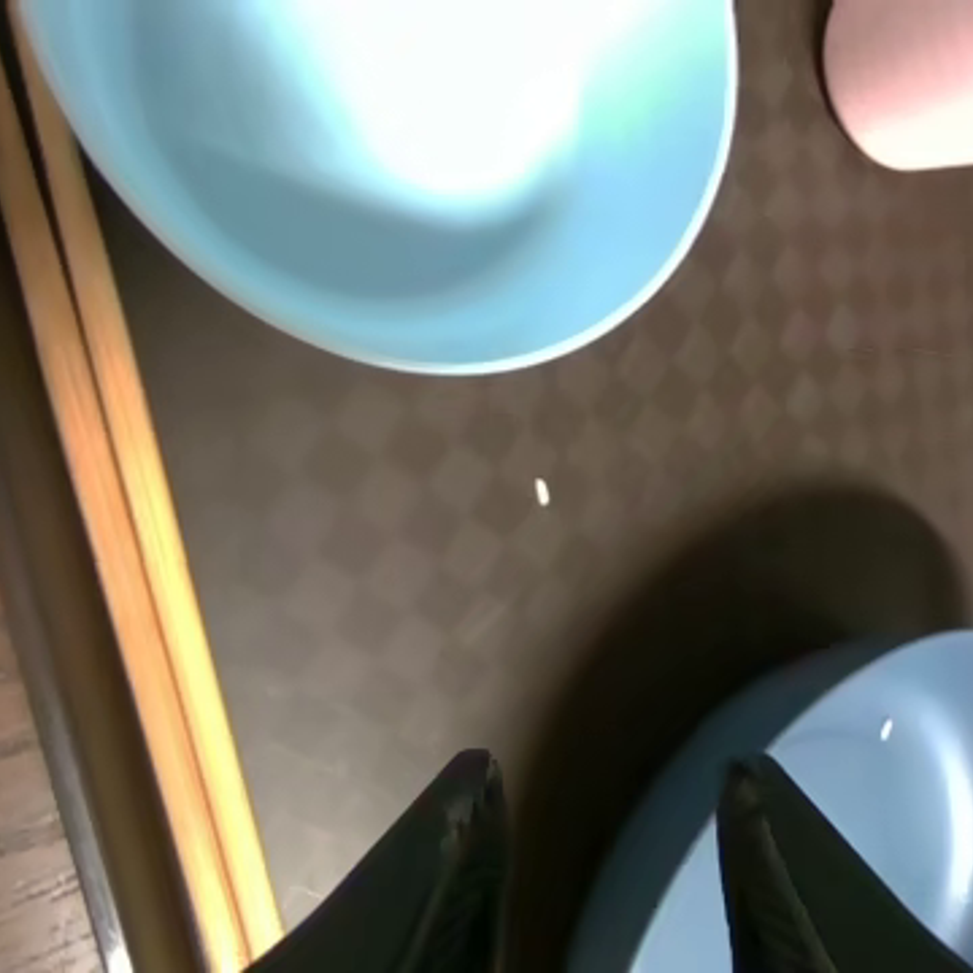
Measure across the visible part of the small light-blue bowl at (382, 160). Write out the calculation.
True span: about 10.6 cm
Edges: (112, 187), (714, 187)
Span in pixels = 714 - 112 = 602 px
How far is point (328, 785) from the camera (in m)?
0.190
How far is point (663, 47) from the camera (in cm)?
17.3
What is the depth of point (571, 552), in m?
0.217
